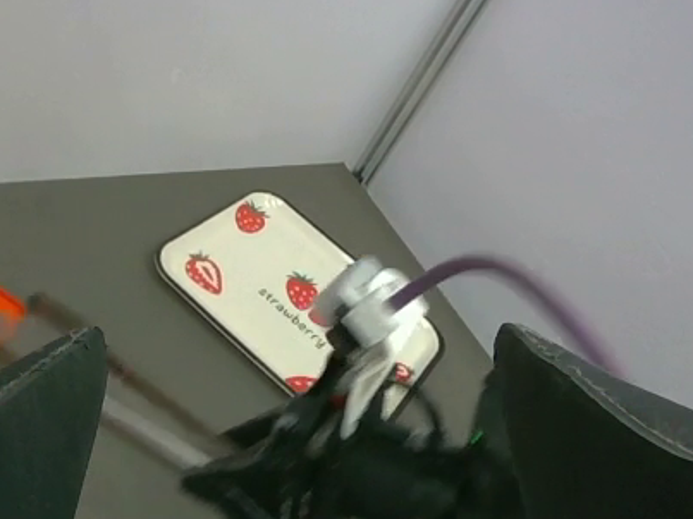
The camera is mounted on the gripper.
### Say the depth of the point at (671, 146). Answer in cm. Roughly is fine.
82 centimeters

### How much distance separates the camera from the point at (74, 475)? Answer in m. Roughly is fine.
0.13 meters

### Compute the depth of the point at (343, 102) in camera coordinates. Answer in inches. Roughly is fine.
41 inches

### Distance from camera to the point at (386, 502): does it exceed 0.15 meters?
yes

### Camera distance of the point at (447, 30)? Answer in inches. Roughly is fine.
40 inches

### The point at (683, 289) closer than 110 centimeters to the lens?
yes

